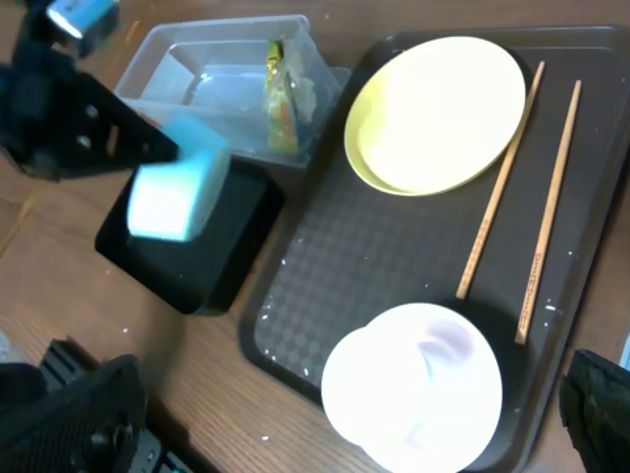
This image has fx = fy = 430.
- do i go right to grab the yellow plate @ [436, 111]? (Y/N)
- Y.
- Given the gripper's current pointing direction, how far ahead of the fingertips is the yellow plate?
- I'd say 37.8 centimeters.
